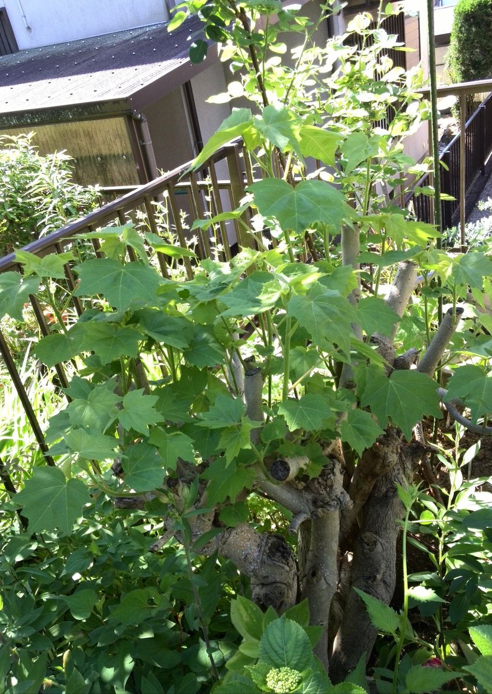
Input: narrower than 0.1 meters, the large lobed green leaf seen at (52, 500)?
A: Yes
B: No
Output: B
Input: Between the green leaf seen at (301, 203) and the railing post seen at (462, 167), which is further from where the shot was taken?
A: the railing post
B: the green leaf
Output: A
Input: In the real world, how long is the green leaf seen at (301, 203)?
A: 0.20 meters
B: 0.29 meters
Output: A
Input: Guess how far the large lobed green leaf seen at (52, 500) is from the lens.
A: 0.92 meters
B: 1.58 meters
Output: B
